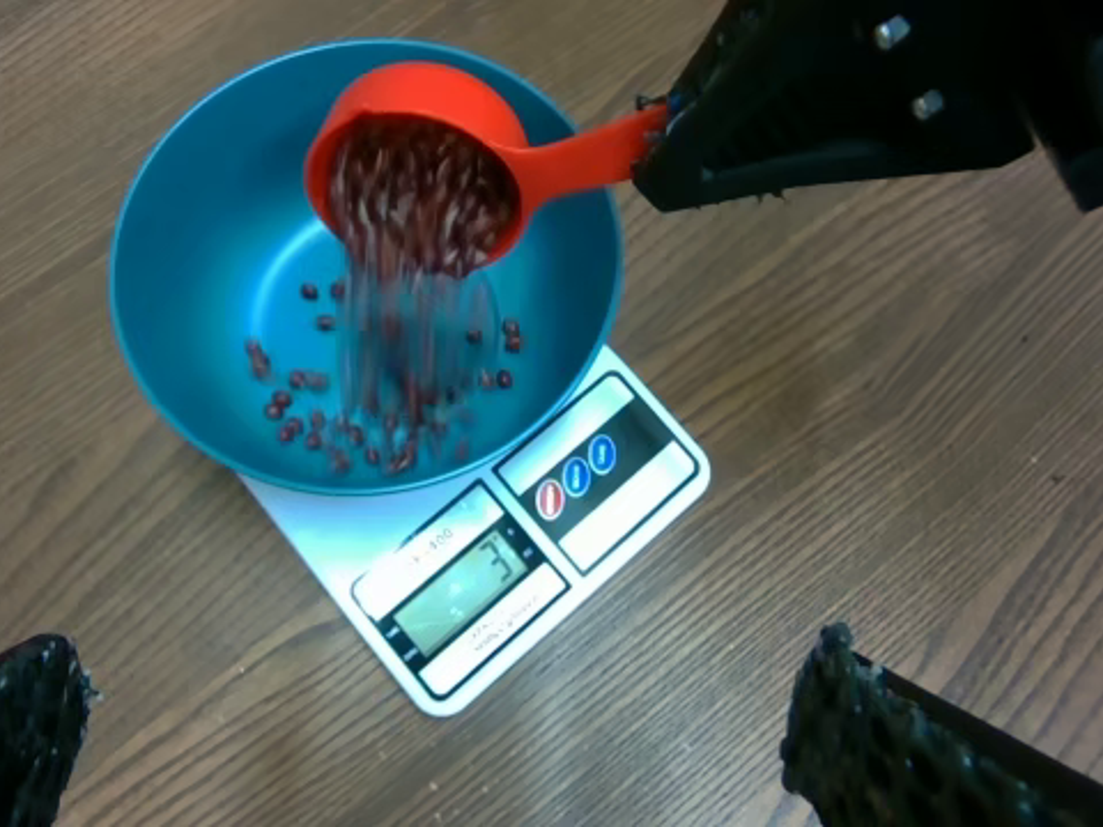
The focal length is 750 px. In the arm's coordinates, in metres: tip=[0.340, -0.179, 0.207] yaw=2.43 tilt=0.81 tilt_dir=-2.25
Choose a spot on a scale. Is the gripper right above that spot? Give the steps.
Scale: pixel (458, 563)
Spot straight below the gripper: (460, 687)
Gap right in the picture ≈ -0.001 m
Gap up in the picture ≈ 0.045 m
Picture right, in the arm's axes = (cos(yaw), sin(yaw)) = (cos(2.43), sin(2.43)) = (-0.757, 0.653)
Picture up, in the arm's axes = (-sin(yaw), cos(yaw)) = (-0.653, -0.757)
Move = gap right * picture right + gap up * picture up = -0.001 * (-0.757, 0.653) + 0.045 * (-0.653, -0.757) = (-0.029, -0.035) m
Target = tip + move = (0.340, -0.179) + (-0.029, -0.035) = (0.311, -0.214) m
Distance to move = sqrt((-0.029)^2 + (-0.035)^2) = 0.045 m
Lined up (within 0.02 m)? 0.045 >= 0.02, so no
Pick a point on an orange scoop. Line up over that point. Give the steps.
Orange scoop: pixel (423, 90)
Spot straight below the gripper: (460, 687)
Gap right in the picture ≈ -0.008 m
Gap up in the picture ≈ 0.142 m
Picture right, in the arm's axes = (cos(yaw), sin(yaw)) = (cos(2.43), sin(2.43)) = (-0.757, 0.653)
Picture up, in the arm's axes = (-sin(yaw), cos(yaw)) = (-0.653, -0.757)
Move = gap right * picture right + gap up * picture up = -0.008 * (-0.757, 0.653) + 0.142 * (-0.653, -0.757) = (-0.087, -0.113) m
Target = tip + move = (0.340, -0.179) + (-0.087, -0.113) = (0.253, -0.292) m
Distance to move = sqrt((-0.087)^2 + (-0.113)^2) = 0.143 m
Lined up to begin with (within 0.02 m)? 0.143 >= 0.02, so no
